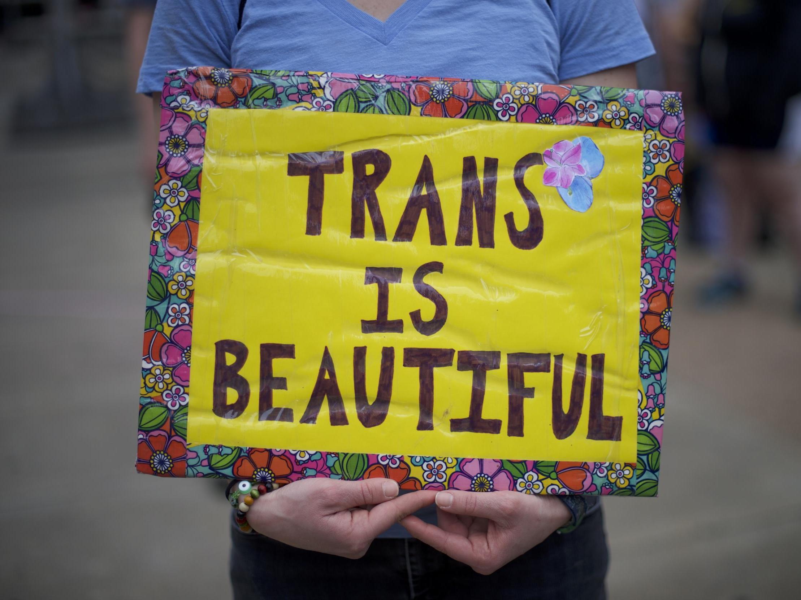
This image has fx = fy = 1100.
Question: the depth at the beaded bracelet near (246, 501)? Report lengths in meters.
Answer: 0.936 m.

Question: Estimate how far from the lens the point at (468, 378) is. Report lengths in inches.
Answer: 37.6 in.

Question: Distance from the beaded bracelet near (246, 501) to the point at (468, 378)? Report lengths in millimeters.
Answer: 217 mm.

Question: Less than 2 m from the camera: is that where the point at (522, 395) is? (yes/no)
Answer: Yes.

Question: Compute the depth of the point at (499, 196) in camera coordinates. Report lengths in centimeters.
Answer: 96.4 cm.

